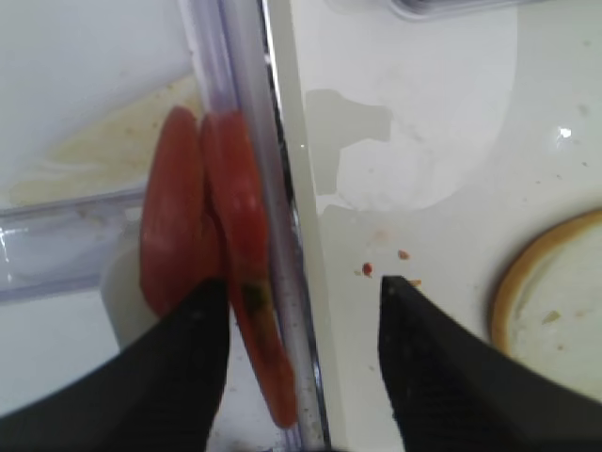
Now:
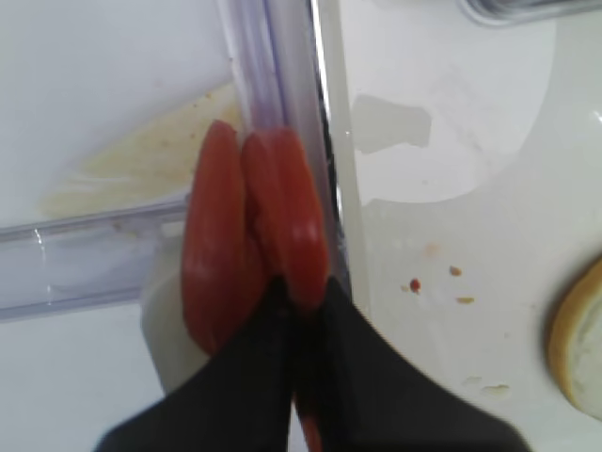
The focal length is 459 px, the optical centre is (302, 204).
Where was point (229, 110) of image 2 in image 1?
[189, 100]
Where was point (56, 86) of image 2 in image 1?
[25, 76]
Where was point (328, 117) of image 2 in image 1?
[279, 104]
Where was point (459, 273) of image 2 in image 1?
[407, 257]
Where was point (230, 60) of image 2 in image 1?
[191, 54]
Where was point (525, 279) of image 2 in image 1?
[467, 261]
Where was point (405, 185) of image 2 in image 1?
[355, 173]
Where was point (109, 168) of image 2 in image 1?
[74, 155]
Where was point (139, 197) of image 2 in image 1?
[104, 184]
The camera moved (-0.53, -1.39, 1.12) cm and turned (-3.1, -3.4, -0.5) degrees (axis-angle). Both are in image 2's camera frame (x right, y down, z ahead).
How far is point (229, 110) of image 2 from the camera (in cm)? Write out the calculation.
In image 1: (189, 100)
Lens distortion: small
Corrected for the turn = (189, 100) rotated by (3.1, 3.4, 0.5) degrees = (217, 74)
Disparity in y = 74 - 110 = -36 px
Pixels from centre = 74 - 204 = -130 px
Depth = (focal length × move down - pixels from centre × move ahead) / disparity = (459 × (-1.39) - (-130) × 1.12) / (-36) = (-638.01 - (-145.6)) / (-36) = -492.41 / (-36) = 13.7 cm
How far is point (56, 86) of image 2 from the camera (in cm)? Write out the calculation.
In image 1: (25, 76)
Lens distortion: small
Corrected for the turn = (25, 76) rotated by (3.1, 3.4, 0.5) degrees = (58, 51)
Disparity in y = 51 - 86 = -35 px
Pixels from centre = 51 - 204 = -153 px
Depth = (focal length × move down - pixels from centre × move ahead) / disparity = (459 × (-1.39) - (-153) × 1.12) / (-35) = (-638.01 - (-171.36)) / (-35) = -466.65 / (-35) = 13.3 cm
